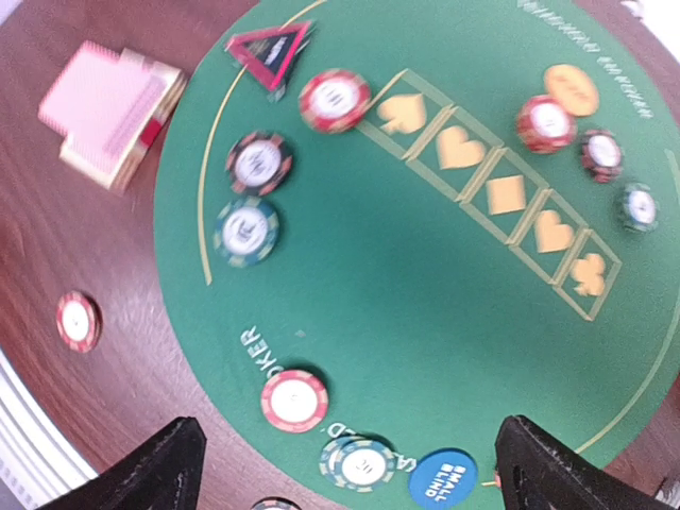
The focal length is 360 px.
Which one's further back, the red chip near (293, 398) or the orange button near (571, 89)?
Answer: the orange button
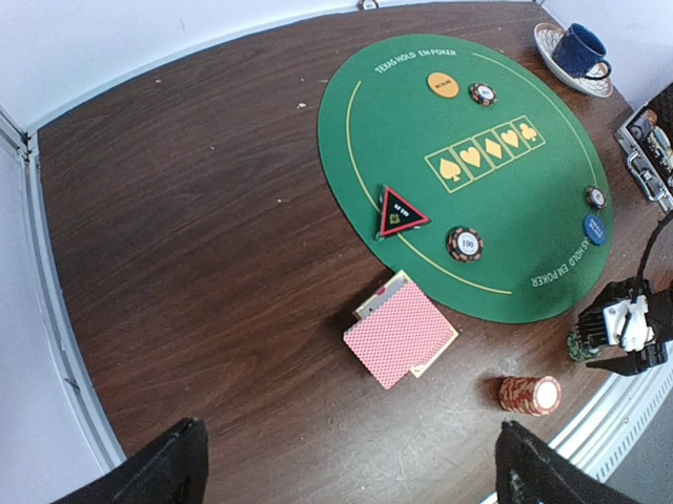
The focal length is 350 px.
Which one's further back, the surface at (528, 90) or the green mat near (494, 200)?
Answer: the surface at (528, 90)
